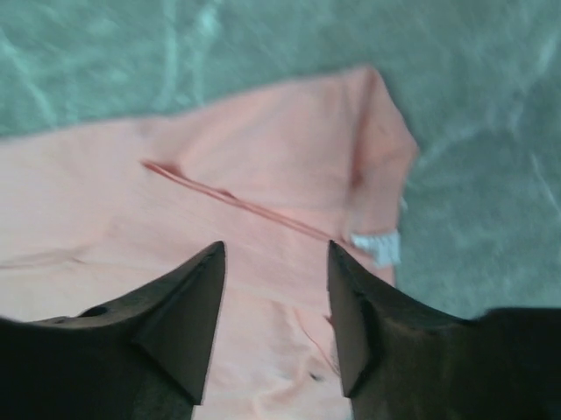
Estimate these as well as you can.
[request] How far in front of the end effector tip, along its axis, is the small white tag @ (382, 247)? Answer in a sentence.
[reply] Counting only the direction the gripper points, the small white tag @ (382, 247) is ahead of the jaw tips by 6.0 centimetres.
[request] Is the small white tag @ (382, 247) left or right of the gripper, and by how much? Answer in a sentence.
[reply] The side-to-side move that centers the gripper on the small white tag @ (382, 247) is 7.5 centimetres to the right.
